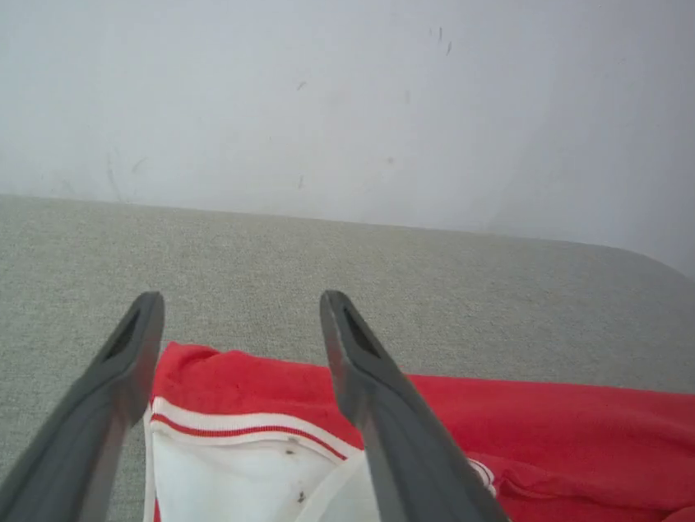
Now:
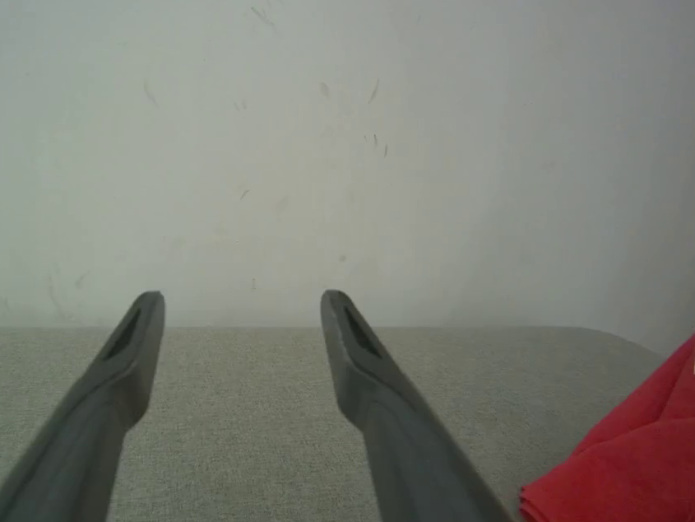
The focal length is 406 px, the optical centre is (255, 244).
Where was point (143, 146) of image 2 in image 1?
[204, 26]
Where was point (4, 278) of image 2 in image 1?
[66, 156]
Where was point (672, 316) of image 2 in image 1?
out of view
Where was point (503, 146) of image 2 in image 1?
[567, 53]
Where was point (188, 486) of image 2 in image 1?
[263, 316]
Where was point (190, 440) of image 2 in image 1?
[260, 286]
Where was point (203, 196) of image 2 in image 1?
[259, 84]
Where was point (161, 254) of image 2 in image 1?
[214, 142]
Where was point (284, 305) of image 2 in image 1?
[325, 203]
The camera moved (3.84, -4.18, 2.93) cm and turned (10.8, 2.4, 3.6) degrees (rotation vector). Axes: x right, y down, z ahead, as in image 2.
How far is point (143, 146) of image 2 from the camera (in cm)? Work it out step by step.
Same point in image 1: (204, 26)
Lens distortion: small
Corrected for the turn = (204, 26) rotated by (-10.8, -2.4, -3.6) degrees = (181, 119)
Shift in x = 181 - 143 = 38 px
Pixels from centre = 181 - 255 = -74 px
Depth = (focal length * move right - pixels from centre * move ahead) / shift = (406 * 3.84 - (-74) * 2.93) / 38 = (1559.04 - (-216.82)) / 38 = 1775.86 / 38 = 46.7 cm
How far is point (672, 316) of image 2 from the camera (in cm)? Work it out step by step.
Same point in image 1: out of view, so can't triangulate
Estimated depth ~ 75.8 cm
